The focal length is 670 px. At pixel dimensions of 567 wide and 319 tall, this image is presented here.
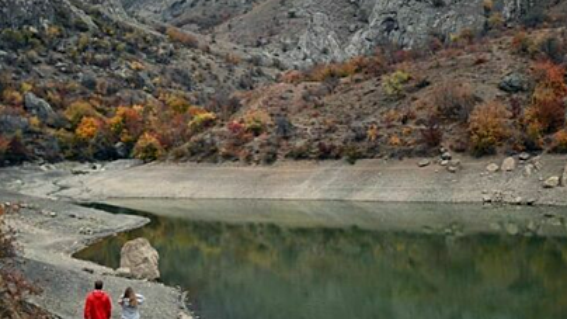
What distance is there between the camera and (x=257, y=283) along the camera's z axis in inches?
1067

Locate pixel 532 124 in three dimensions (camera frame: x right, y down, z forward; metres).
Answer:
(19.39, -2.71, 52.43)

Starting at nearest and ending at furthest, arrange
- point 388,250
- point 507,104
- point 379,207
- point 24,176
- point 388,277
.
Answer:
point 388,277, point 388,250, point 379,207, point 507,104, point 24,176

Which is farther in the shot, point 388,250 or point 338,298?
point 388,250

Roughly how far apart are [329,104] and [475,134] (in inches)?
810

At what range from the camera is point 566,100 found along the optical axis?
54.9 metres

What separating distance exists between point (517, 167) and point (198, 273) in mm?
29392

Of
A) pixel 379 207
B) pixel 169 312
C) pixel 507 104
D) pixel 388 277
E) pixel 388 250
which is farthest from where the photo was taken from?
pixel 507 104

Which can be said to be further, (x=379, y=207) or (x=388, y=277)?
(x=379, y=207)

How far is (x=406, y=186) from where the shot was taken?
5179cm

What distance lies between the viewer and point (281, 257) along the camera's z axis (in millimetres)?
32846

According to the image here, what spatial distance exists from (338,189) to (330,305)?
32.1 m

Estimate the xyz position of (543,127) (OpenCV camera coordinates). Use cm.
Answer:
(2020, -249, 5228)

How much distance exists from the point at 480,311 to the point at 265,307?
7.09m

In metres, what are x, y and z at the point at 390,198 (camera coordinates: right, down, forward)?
(8.20, 3.01, 51.08)

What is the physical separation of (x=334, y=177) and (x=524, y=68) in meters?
21.5

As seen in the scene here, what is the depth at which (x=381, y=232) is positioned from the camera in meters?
38.5

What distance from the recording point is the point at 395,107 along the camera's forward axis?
213 ft

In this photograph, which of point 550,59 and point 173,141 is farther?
point 173,141

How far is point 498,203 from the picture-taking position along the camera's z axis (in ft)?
152

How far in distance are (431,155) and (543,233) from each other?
2063 centimetres

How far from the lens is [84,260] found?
2963 centimetres

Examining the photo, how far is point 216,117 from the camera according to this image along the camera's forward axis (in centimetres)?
7886
